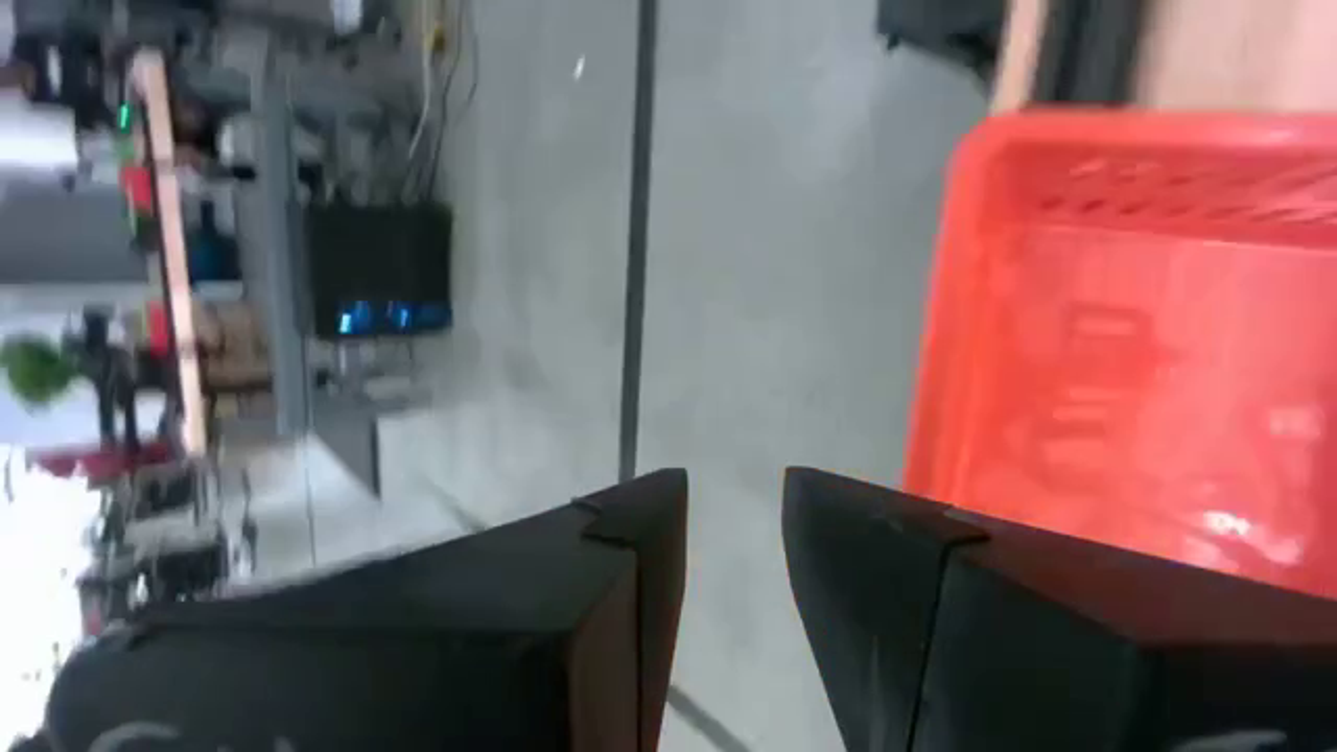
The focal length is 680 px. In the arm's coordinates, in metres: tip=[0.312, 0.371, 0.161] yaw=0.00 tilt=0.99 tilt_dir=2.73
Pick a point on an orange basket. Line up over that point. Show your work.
Orange basket: at (1124, 427)
Where the gripper would land: (1130, 442)
Offset right in the image ≈ -0.001 m
Offset up in the image ≈ 0.004 m
Image right, in the arm's axes = (cos(yaw), sin(yaw)) = (cos(0.00), sin(0.00)) = (1.000, 0.000)
Image up, in the arm's axes = (-sin(yaw), cos(yaw)) = (0.000, 1.000)
Move = offset right × image right + offset up × image up = -0.001 × (1.000, 0.000) + 0.004 × (0.000, 1.000) = (-0.001, 0.004) m
Target = tip + move = (0.312, 0.371) + (-0.001, 0.004) = (0.311, 0.375) m
Distance to move = √((-0.001)² + 0.004²) = 0.004 m
Lined up already (within 0.02 m)? 0.004 < 0.02, so yes
